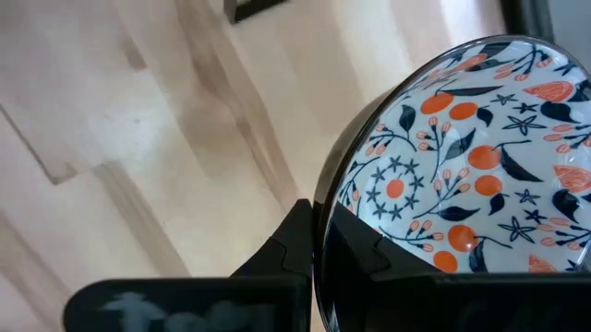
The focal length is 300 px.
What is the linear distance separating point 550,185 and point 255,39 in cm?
18.8

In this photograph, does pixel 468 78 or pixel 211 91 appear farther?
pixel 211 91

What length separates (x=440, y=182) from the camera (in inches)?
5.75

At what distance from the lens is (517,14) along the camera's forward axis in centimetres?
25.1

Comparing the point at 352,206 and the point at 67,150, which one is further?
the point at 67,150

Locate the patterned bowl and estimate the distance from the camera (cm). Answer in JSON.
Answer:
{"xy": [471, 175], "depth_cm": 14.6}

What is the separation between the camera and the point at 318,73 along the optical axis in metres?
0.221

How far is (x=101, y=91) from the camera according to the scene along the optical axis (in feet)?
0.620

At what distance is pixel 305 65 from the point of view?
0.218m

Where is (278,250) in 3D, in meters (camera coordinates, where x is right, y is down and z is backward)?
(-0.004, 0.019, -0.068)

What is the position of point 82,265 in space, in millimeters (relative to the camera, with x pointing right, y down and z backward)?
(-146, 69, -204)

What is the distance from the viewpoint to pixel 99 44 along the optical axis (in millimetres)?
185

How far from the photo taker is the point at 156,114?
0.654ft

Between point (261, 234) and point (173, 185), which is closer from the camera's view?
point (173, 185)

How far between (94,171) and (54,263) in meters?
0.069

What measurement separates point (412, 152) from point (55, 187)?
0.711ft

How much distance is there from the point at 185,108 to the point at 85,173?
0.077 m

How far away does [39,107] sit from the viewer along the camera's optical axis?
0.182 m
